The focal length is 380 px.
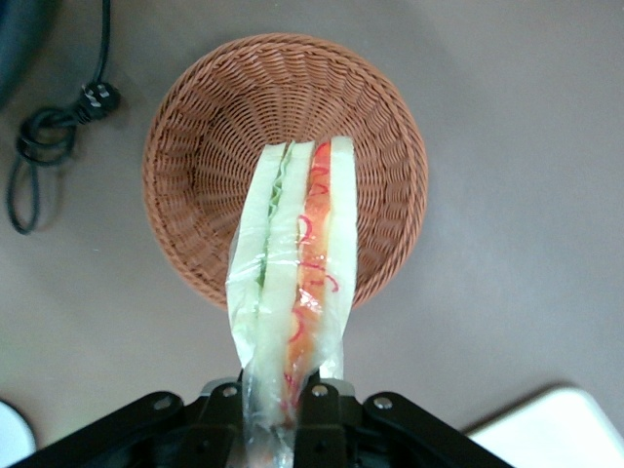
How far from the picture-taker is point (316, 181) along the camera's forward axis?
6.90 inches

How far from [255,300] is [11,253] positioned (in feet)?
1.69

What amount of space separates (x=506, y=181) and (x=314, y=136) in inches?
8.38

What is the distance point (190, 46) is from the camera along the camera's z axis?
0.42m

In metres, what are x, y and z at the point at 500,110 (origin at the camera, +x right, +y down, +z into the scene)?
(0.195, -0.134, 0.393)

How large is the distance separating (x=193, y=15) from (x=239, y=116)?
0.396 ft

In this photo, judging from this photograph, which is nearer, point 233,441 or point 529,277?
point 233,441

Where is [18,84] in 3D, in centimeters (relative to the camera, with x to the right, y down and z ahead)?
(-35.2, -18.3, 44.7)

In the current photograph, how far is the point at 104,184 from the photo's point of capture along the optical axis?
460 millimetres

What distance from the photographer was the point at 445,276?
43.5 centimetres

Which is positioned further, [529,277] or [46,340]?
[46,340]

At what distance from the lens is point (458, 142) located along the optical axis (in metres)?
0.40

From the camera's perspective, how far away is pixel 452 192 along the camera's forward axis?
0.41 metres

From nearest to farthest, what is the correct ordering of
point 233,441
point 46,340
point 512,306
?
point 233,441, point 512,306, point 46,340

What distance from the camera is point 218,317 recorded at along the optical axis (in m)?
0.48

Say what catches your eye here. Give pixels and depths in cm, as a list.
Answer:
- sandwich (295, 283): 14.3 cm
- reddish-brown wicker basket (195, 175): 43.2 cm

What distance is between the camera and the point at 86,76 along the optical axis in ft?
1.43

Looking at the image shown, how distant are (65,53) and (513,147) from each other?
512 mm
